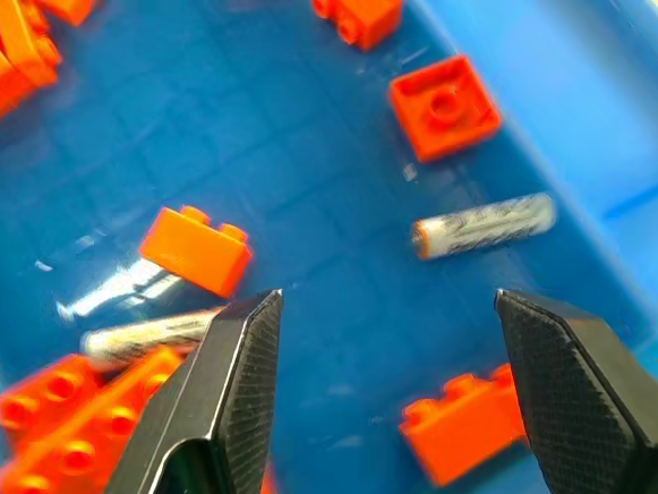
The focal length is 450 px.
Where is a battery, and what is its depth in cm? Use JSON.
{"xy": [519, 218], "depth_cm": 14.5}
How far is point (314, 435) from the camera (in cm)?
14.0
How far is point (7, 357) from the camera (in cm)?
14.8
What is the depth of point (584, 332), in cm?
7.2
